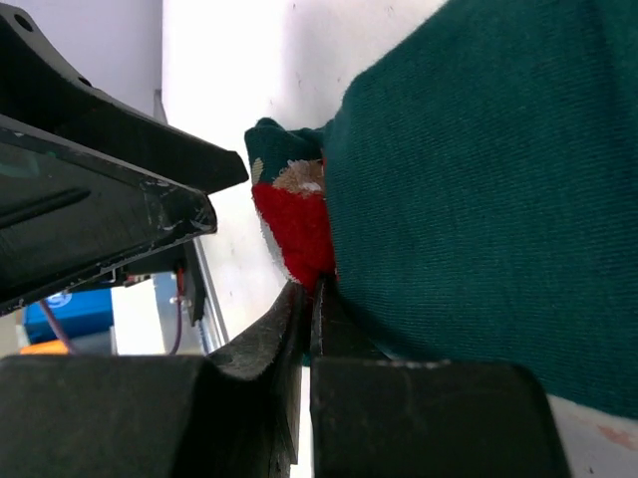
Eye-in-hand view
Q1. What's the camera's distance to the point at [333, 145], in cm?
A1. 12.2 cm

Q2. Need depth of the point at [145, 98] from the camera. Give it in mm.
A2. 634 mm

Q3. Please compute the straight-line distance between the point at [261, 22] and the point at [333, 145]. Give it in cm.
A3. 11.9 cm

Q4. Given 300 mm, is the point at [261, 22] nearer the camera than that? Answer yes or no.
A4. yes

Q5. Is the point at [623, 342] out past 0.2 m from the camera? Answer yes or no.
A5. no

